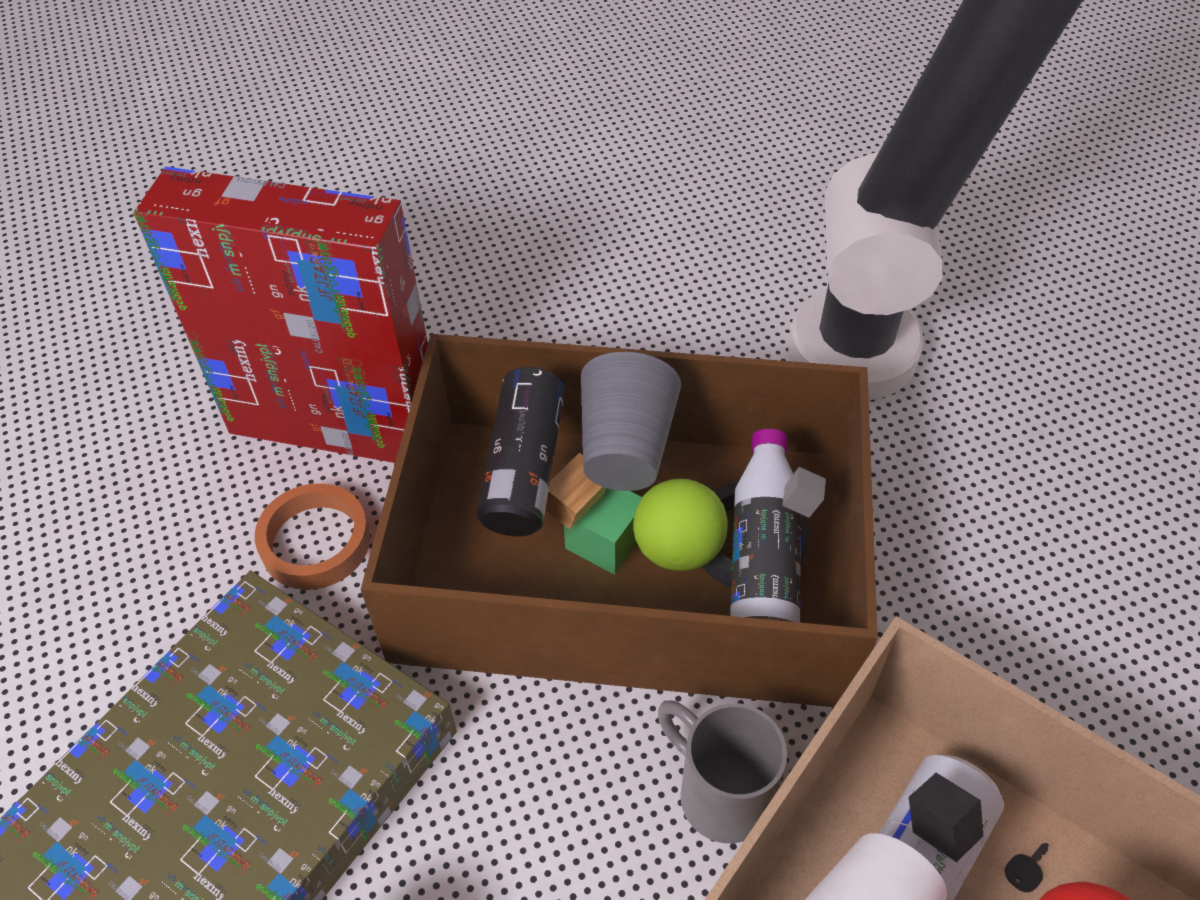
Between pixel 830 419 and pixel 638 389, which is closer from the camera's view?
pixel 638 389

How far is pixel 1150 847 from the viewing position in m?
0.815

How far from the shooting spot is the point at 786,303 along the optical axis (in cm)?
119.2

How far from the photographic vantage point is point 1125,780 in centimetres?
78.0

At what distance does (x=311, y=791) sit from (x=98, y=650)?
0.260 m

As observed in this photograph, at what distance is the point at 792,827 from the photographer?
858 millimetres

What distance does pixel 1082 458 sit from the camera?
1.067 metres

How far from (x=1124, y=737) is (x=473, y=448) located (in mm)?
605

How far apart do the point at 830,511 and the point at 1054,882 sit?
348mm

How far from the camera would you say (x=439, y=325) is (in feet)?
3.865

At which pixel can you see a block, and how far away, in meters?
[946, 816], 0.752 meters

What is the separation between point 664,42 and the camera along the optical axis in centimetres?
147.6

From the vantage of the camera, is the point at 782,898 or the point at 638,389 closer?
the point at 782,898

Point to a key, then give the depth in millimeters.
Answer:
(1026, 870), 834 millimeters

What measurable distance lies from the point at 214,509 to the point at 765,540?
49.9 cm

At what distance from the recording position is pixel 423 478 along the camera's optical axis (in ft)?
3.272

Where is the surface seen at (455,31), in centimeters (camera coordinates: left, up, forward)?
(18.9, 54.6, 149.6)

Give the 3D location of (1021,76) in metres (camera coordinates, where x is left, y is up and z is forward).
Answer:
(-0.312, 0.276, 0.847)

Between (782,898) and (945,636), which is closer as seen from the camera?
(782,898)
